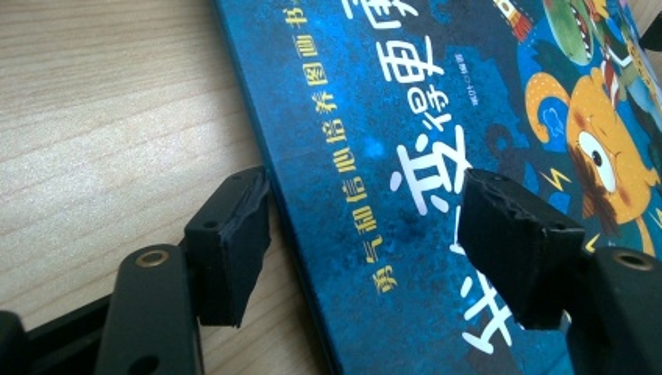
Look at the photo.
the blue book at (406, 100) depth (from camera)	11.3 cm
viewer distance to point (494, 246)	8.1 cm
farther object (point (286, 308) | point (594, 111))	point (594, 111)
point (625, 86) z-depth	20.8 cm
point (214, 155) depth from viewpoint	10.5 cm
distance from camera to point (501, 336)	10.6 cm
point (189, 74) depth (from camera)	10.6 cm
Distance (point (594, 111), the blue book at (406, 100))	13.8 cm
